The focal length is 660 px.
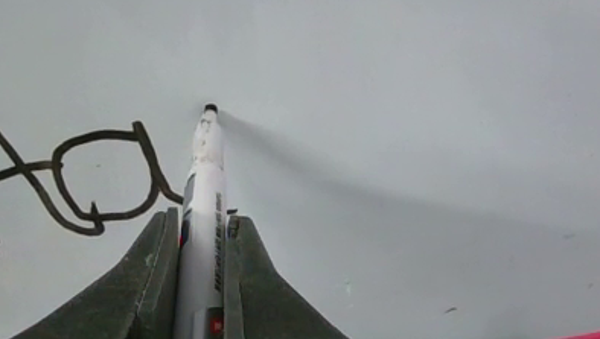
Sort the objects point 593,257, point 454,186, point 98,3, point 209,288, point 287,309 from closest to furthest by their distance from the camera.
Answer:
point 287,309 < point 209,288 < point 98,3 < point 454,186 < point 593,257

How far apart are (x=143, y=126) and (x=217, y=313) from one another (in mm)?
90

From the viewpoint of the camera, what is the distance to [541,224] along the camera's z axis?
0.23 meters

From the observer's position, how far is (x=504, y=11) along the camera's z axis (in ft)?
0.60

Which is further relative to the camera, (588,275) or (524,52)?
(588,275)

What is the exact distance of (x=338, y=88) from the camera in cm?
19.1

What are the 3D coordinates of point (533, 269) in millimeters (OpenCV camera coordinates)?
(82, 36, 246)

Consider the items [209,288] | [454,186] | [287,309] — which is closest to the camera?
[287,309]

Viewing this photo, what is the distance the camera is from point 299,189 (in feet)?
0.69

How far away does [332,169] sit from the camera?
208 millimetres

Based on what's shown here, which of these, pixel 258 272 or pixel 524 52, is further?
pixel 524 52

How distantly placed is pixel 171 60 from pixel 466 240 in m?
0.12

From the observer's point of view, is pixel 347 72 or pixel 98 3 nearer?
pixel 98 3

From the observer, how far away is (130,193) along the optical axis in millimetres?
204

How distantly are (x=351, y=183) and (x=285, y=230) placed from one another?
0.091ft

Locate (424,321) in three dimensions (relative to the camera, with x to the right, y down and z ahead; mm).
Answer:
(46, 57, 257)

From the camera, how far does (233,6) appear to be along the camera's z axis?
171 millimetres

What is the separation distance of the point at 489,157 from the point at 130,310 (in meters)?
0.15

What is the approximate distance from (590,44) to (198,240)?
127 mm

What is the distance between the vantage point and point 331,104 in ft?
0.63

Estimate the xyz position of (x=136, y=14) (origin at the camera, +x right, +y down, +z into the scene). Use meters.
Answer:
(-0.043, -0.041, 0.168)

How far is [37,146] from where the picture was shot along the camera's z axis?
0.617ft

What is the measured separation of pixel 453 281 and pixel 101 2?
6.17 inches
